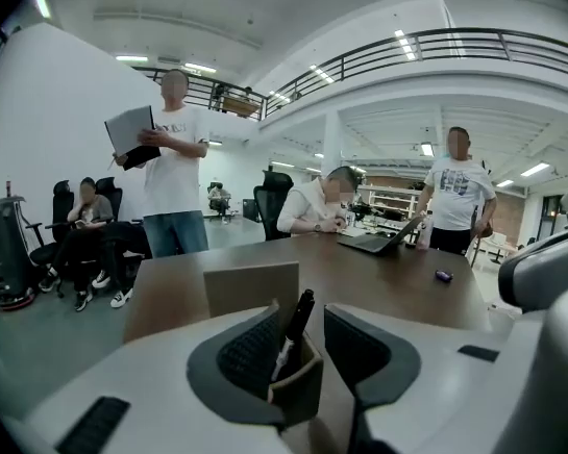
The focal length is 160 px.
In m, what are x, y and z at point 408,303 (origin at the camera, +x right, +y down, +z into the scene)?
(0.283, 0.180, 0.275)

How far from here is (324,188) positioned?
101.3 centimetres

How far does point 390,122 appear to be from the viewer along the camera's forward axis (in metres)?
2.295

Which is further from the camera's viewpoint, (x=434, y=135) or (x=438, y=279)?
(x=434, y=135)

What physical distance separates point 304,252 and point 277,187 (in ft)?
2.878

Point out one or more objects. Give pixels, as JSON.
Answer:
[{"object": "black pen", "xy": [293, 329]}, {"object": "holder", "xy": [295, 378]}]

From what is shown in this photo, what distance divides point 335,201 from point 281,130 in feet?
9.602

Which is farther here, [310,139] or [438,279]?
[310,139]

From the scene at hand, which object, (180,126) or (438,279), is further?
(180,126)

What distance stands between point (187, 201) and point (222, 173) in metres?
4.005

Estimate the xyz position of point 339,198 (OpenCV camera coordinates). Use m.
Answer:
(0.362, -0.192, 0.986)

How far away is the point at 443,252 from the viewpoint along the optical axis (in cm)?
57.9

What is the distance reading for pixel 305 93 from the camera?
3.002m

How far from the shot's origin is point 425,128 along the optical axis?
200.5cm

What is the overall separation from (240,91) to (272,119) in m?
1.541

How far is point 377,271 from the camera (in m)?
0.446

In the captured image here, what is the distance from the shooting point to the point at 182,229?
0.944m

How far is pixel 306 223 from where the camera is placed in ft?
3.123
